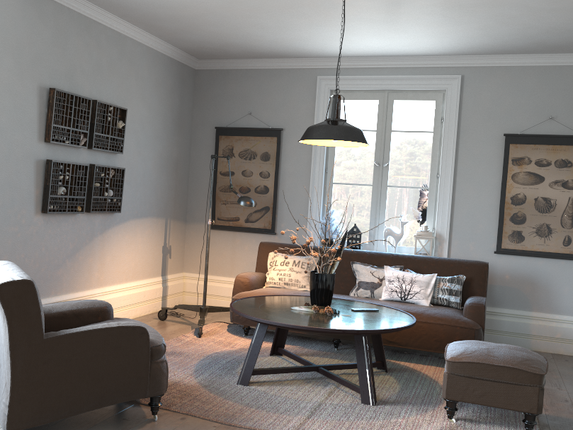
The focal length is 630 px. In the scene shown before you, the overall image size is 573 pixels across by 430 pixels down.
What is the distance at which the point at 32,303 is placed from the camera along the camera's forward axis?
296 centimetres

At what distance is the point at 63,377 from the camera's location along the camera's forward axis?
3047 millimetres

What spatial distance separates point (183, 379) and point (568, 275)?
376cm

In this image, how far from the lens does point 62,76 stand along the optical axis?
4896mm

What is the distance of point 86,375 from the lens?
310cm

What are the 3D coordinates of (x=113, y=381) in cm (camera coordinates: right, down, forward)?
(-89, 85, 318)

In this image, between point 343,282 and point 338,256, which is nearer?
point 338,256

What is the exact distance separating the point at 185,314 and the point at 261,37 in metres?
2.86

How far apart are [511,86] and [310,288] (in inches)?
120

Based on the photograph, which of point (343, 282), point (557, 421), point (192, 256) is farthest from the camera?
point (192, 256)

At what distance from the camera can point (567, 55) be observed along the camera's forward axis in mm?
5829

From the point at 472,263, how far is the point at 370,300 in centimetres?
98

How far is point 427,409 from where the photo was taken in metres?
3.91

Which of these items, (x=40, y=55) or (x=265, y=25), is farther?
(x=265, y=25)

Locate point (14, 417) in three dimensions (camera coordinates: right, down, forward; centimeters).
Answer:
(-130, 97, 295)

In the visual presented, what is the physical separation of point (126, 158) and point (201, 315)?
5.34ft

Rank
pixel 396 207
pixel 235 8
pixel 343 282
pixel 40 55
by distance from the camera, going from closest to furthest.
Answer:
pixel 40 55
pixel 235 8
pixel 343 282
pixel 396 207

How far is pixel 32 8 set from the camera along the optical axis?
453 cm

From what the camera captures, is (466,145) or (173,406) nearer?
(173,406)

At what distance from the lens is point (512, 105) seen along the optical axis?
19.8ft

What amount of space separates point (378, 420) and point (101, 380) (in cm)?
159

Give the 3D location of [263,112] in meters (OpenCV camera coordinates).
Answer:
(-0.25, -1.11, 6.80)

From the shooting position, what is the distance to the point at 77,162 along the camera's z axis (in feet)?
16.9
